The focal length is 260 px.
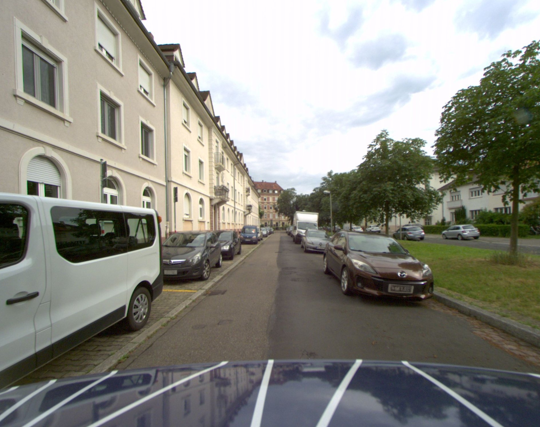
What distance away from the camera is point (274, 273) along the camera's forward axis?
9174 mm

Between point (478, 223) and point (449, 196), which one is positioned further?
point (449, 196)

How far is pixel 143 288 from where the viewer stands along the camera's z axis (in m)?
4.14

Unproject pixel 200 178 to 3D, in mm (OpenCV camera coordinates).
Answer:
(-5553, -2725, 21051)

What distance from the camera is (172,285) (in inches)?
291

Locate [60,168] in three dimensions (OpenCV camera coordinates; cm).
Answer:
(-609, -129, 770)

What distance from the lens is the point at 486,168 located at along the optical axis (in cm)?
776

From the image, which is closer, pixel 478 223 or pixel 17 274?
pixel 17 274

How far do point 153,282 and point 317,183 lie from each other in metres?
34.6

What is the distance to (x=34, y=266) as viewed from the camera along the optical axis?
7.81ft

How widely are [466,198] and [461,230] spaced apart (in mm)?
14612

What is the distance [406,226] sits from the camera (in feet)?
84.0

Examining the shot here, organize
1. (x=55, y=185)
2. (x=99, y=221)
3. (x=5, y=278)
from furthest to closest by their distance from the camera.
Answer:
1. (x=55, y=185)
2. (x=99, y=221)
3. (x=5, y=278)

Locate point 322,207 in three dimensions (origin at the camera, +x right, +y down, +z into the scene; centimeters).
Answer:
(714, -66, 3562)

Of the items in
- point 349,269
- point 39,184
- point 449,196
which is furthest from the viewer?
point 449,196

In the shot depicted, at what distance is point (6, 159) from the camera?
6254mm

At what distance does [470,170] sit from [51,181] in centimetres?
1478

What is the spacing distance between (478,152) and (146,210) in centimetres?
1405

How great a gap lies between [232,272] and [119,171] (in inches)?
239

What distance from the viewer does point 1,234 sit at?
2215 millimetres

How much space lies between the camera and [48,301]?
2492mm

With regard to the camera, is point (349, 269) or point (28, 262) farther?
point (349, 269)

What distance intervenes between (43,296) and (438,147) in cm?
1008
